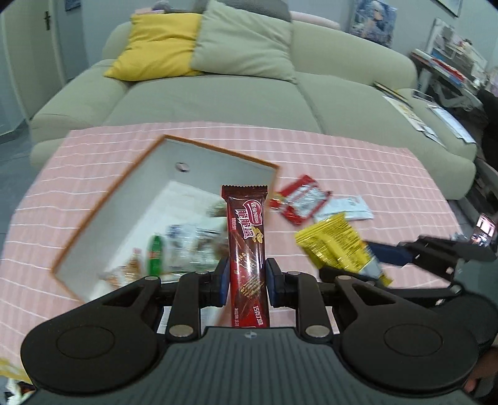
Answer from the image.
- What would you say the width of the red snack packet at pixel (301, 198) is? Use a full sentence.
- The red snack packet at pixel (301, 198) measures 7.7 cm across.
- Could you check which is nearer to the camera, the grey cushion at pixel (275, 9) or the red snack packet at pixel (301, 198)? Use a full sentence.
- In the depth comparison of the grey cushion at pixel (275, 9) and the red snack packet at pixel (301, 198), the closer one is the red snack packet.
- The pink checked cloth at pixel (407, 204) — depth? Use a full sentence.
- Relative to the camera, the pink checked cloth at pixel (407, 204) sits at a depth of 49.4 cm.
